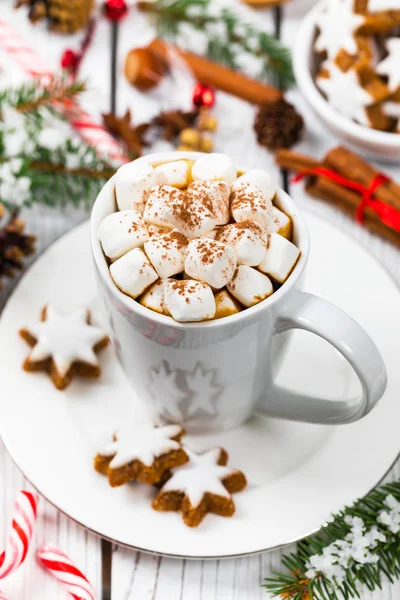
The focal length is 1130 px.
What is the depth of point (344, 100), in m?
0.585
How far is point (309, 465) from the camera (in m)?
0.473
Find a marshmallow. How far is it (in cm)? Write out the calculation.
Position in the image: (190, 216)
Endpoints: (169, 202), (211, 229)
Span in the image = sqrt((211 - 169)**2 + (229 - 202)**2) = 50 px
Physical span ~ 1.9 cm
Depth = focal length * physical span / span in the image = 1130 * 1.9 / 50 = 42.9 cm
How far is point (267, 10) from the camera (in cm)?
68.0
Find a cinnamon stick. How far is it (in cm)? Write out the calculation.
Position in the image: (207, 73)
Endpoints: (129, 53), (281, 97)
Span in the image = sqrt((281 - 129)**2 + (97 - 53)**2) = 158 px
Physical span ~ 8.9 cm
Depth = focal length * physical span / span in the image = 1130 * 8.9 / 158 = 63.7 cm
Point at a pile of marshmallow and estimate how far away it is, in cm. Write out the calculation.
Position in the image: (197, 238)
Endpoints: (103, 222), (299, 254)
Span in the image = sqrt((299 - 103)**2 + (254 - 222)**2) = 199 px
Physical span ~ 7.6 cm
Depth = focal length * physical span / span in the image = 1130 * 7.6 / 199 = 43.2 cm
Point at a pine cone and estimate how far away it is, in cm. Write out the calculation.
Position in the image: (278, 125)
Endpoints: (261, 145), (293, 106)
Span in the image = sqrt((293 - 261)**2 + (145 - 106)**2) = 50 px
Physical span ~ 2.7 cm
Depth = focal length * physical span / span in the image = 1130 * 2.7 / 50 = 61.0 cm
